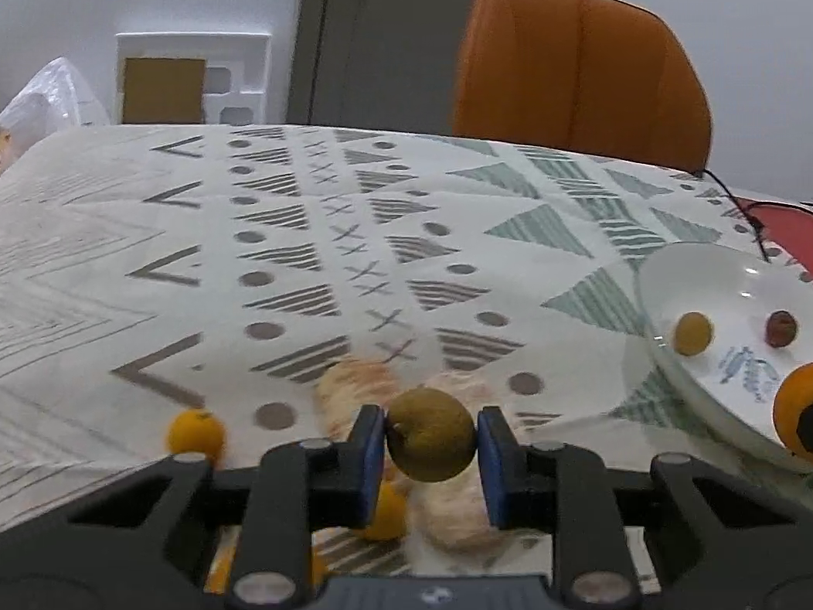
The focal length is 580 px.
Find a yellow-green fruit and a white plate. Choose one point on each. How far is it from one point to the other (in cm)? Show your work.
Yellow-green fruit: at (433, 442), depth: about 13.2 cm
White plate: at (729, 383), depth: about 31.3 cm
Offset across the image: about 18.0 cm
Depth offset = 31.3 - 13.2 = 18.1 cm
Straight-line distance = sqrt(offset across the image^2 + depth offset^2) = sqrt(18.0^2 + 18.1^2) = 25.5 cm
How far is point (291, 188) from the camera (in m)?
0.399
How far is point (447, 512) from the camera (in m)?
0.206
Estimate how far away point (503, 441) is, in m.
0.119
